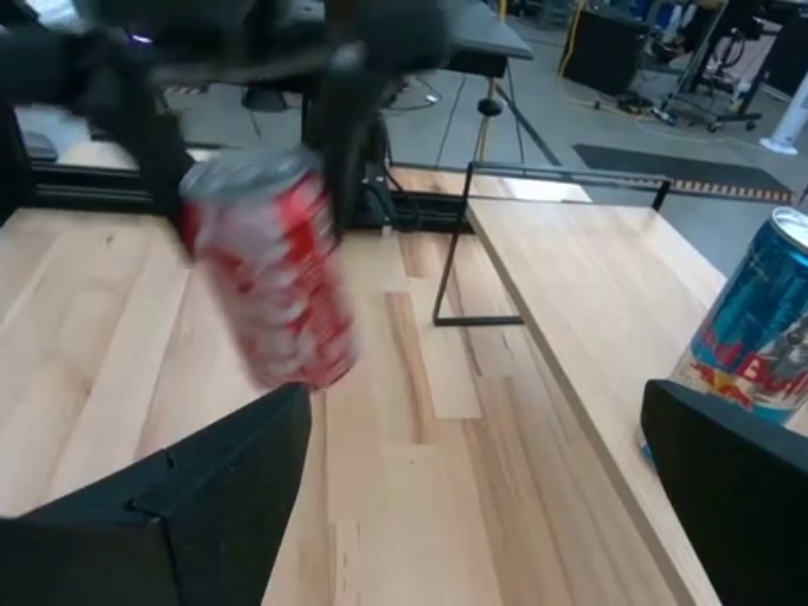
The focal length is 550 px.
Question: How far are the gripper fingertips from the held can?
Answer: 6.1 inches.

